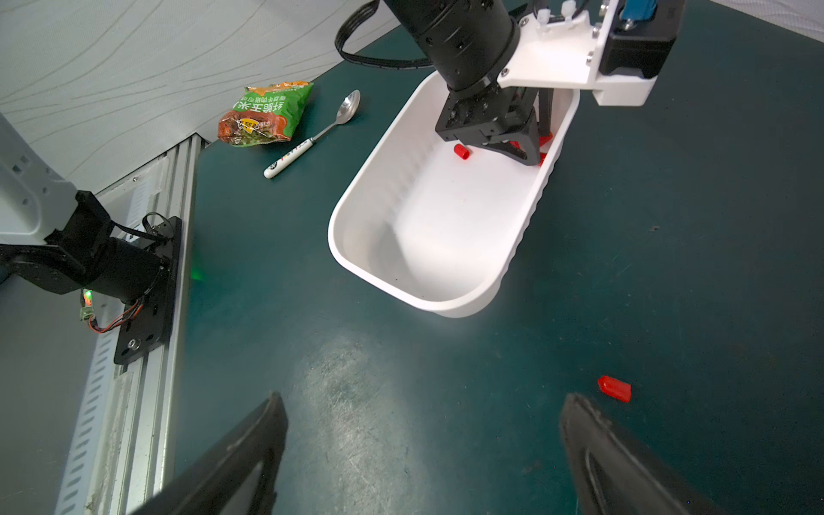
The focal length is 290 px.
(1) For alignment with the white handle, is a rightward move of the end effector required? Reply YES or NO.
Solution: NO.
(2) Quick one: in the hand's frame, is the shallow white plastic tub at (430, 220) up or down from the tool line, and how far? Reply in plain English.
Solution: The gripper's vertical error to the shallow white plastic tub at (430, 220), expressed in its own frame, is 1.0 inches down.
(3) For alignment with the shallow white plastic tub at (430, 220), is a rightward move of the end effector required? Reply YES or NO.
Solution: YES.
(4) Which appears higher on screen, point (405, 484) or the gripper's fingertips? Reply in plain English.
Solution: The gripper's fingertips are higher in the photo.
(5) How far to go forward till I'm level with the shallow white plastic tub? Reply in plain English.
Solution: The along-axis distance from the fingertips to the shallow white plastic tub works out to 9.4 inches.
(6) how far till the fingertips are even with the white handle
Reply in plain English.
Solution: Looking down the gripper's axis, the fingertips are behind the white handle by 15.3 inches.
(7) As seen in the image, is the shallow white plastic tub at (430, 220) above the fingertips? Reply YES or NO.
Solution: YES.
